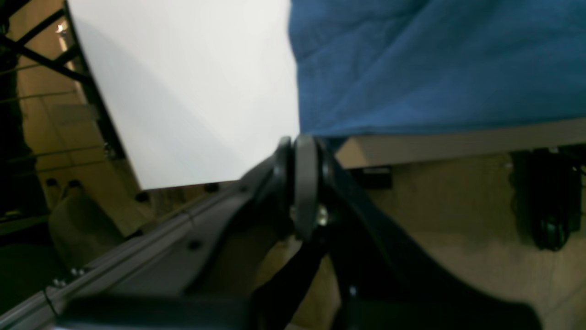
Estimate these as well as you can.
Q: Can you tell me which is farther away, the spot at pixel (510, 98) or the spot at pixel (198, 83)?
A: the spot at pixel (198, 83)
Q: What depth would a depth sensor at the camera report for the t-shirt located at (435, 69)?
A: approximately 137 millimeters
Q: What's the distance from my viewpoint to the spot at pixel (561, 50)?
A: approximately 113 millimeters
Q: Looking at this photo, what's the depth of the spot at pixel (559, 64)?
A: approximately 114 millimeters
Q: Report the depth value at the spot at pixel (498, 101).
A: approximately 128 millimeters
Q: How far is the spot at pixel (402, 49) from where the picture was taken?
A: approximately 140 millimeters
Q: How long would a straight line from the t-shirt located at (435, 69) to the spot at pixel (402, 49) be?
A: approximately 21 millimeters
